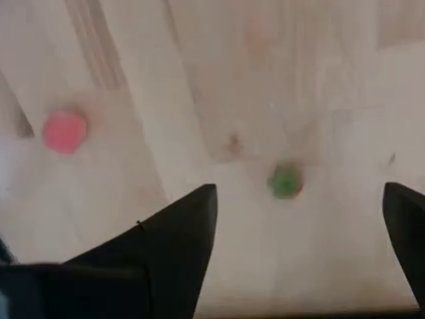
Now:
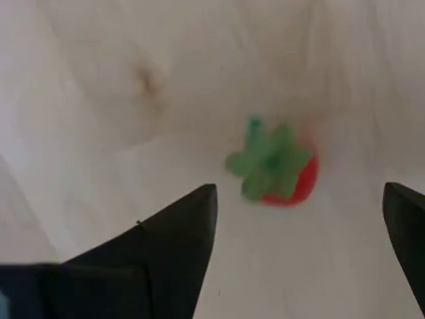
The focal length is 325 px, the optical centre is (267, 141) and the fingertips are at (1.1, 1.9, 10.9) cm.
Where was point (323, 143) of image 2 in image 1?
[307, 177]
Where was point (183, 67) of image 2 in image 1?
[254, 138]
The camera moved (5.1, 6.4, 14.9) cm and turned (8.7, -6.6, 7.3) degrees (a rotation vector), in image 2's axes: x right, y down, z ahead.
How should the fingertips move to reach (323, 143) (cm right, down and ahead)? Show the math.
Same point in image 1: (307, 177)
Lens distortion: small
With the camera's turn undone = (307, 177) rotated by (-8.7, 6.6, -7.3) degrees = (355, 221)
Disparity in y = 221 − 143 = 78 px
Pixels from centre = 221 − 141 = 80 px
Depth = (focal length × move down − pixels from centre × move ahead) / disparity = (325 × 6.4 − 80 × 14.9) / 78 = (2080 − 1192) / 78 = 888 / 78 = 11.4 cm
Right of the camera = (x − centre x) × depth / focal length = (323 − 267) × 11.4 / 325 = 2.0 cm
Down from the camera = (y − centre y) × depth / focal length = (143 − 141) × 11.4 / 325 = 0.1 cm
Offset = (right, down, depth) − fingertips = (2.0, 0.1, 11.4) − (1.1, 1.9, 10.9) = (0.9, -1.8, 0.5) cm
Would the fingertips close on that exact spot? maybe
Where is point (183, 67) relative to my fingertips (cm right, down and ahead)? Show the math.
Same point in image 1: (254, 138)
Lens distortion: small
With the camera's turn undone = (254, 138) rotated by (-8.7, 6.6, -7.3) degrees = (294, 187)
Disparity in y = 187 − 67 = 120 px
Pixels from centre = 187 − 141 = 46 px
Depth = (focal length × move down − pixels from centre × move ahead) / disparity = (325 × 6.4 − 46 × 14.9) / 120 = (2080 − 685.4) / 120 = 1394.6 / 120 = 11.6 cm
Right of the camera = (x − centre x) × depth / focal length = (183 − 267) × 11.6 / 325 = -3.0 cm
Down from the camera = (y − centre y) × depth / focal length = (67 − 141) × 11.6 / 325 = -2.6 cm
Offset = (right, down, depth) − fingertips = (-3.0, -2.6, 11.6) − (1.1, 1.9, 10.9) = (-4.1, -4.5, 0.7) cm
Would the fingertips close on that exact spot? no
